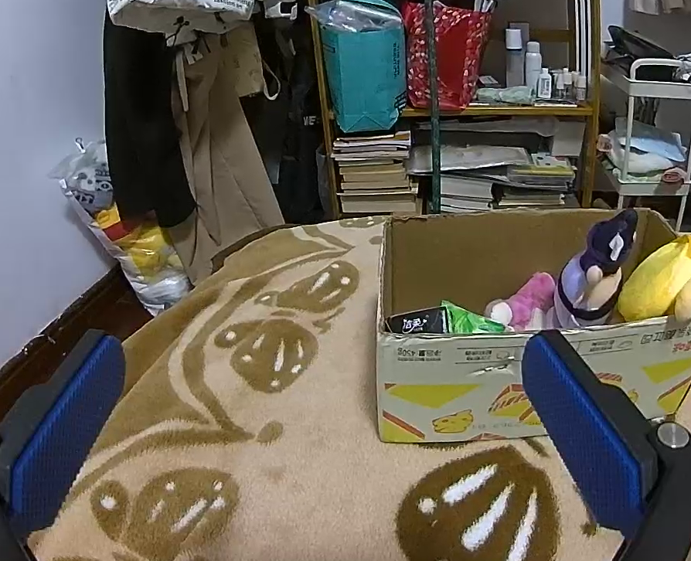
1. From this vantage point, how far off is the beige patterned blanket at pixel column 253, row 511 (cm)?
About 30.0cm.
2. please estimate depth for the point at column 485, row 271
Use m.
About 0.402m.
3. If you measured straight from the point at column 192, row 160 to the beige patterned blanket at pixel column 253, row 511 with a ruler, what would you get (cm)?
About 93.8cm.
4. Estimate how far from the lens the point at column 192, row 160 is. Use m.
About 1.069m.
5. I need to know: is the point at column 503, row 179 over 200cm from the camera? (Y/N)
N.
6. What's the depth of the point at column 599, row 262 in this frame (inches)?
About 11.4in.
